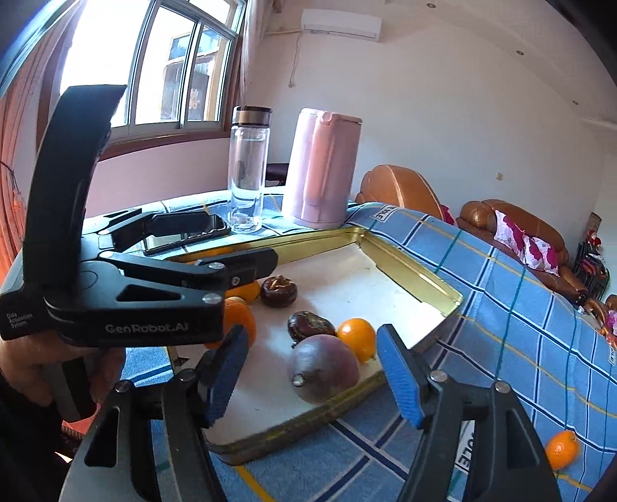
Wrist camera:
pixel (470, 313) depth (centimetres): 28.7
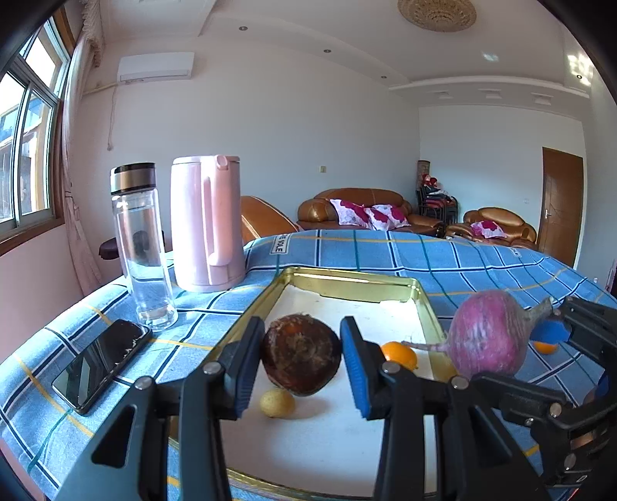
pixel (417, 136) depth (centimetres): 384.3
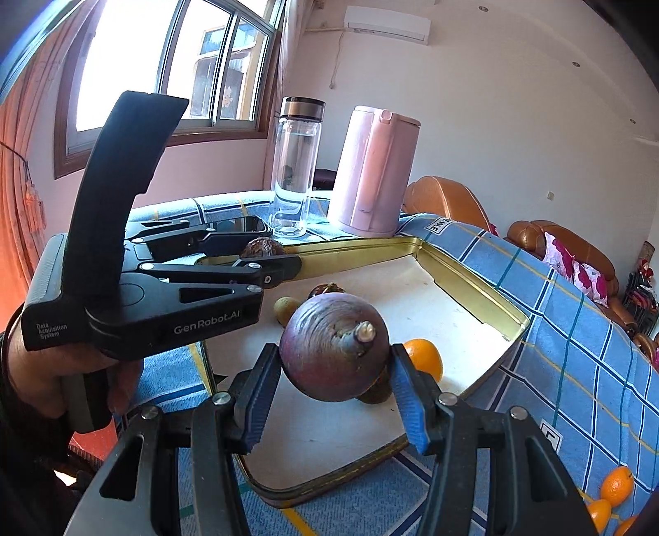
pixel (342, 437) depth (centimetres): 13.7
